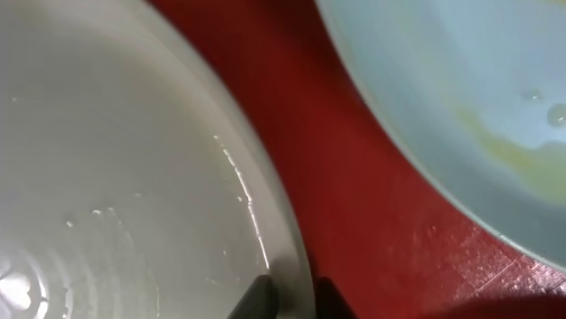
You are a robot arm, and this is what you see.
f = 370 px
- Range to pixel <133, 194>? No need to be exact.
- 0.10 m.
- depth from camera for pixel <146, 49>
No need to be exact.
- 0.09 m.
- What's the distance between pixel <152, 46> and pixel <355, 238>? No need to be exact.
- 0.07 m.
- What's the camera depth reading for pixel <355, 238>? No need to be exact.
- 0.10 m.
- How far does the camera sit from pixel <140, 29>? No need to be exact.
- 0.09 m.
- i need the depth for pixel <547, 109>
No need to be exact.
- 0.08 m.
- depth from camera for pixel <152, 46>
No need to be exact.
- 0.09 m.
